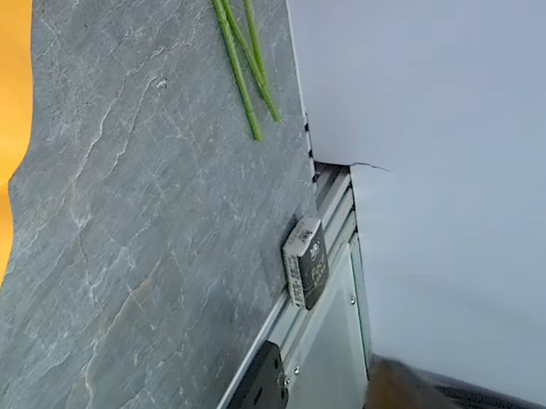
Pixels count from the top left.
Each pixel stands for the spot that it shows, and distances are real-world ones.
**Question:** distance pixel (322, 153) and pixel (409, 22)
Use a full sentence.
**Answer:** Pixel (409, 22) lies at a distance from pixel (322, 153) of about 16.9 cm.

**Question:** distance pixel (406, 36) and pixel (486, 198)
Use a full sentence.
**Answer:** Pixel (486, 198) lies at a distance from pixel (406, 36) of about 17.3 cm.

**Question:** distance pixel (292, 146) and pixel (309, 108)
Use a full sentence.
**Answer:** Pixel (309, 108) lies at a distance from pixel (292, 146) of about 10.3 cm.

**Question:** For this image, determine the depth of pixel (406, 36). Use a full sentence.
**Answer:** Pixel (406, 36) is at a depth of 49.6 cm.

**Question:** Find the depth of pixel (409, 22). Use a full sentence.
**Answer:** The distance from the camera to pixel (409, 22) is 48.6 cm.

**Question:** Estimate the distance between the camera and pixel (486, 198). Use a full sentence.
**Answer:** The camera's distance to pixel (486, 198) comes out to 58.4 cm.

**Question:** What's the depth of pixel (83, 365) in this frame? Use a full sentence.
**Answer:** Pixel (83, 365) is at a depth of 27.5 cm.

